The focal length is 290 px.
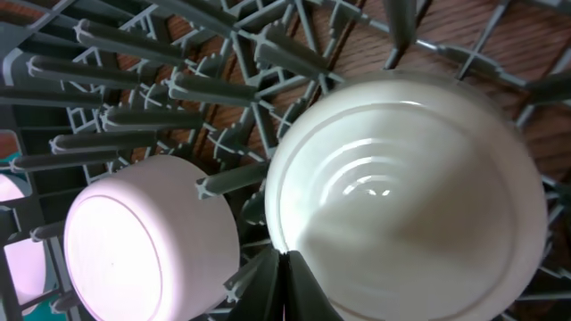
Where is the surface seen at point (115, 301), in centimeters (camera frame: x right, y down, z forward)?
(-9.7, 8.3, 16.7)

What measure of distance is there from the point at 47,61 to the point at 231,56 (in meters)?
0.12

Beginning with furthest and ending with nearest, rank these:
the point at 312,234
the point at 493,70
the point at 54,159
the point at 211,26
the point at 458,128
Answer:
the point at 54,159 → the point at 211,26 → the point at 493,70 → the point at 312,234 → the point at 458,128

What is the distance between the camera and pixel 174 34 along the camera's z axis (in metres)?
0.24

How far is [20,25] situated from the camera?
218 millimetres

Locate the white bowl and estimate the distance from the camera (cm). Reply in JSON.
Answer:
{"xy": [401, 196], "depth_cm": 10.0}

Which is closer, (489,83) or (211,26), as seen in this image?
(489,83)

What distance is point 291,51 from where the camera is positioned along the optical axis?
0.14 m

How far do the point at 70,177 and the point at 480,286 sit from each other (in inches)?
12.94

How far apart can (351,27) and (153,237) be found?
0.17 meters

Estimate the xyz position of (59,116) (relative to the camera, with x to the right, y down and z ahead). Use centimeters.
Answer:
(-22.2, -4.3, 28.4)

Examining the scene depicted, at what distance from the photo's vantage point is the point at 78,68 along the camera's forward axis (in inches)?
7.88

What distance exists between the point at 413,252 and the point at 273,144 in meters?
0.13

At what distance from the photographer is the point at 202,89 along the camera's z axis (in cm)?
14.8

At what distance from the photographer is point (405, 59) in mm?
169

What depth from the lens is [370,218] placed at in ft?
0.34

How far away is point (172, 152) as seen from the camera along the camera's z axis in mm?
228
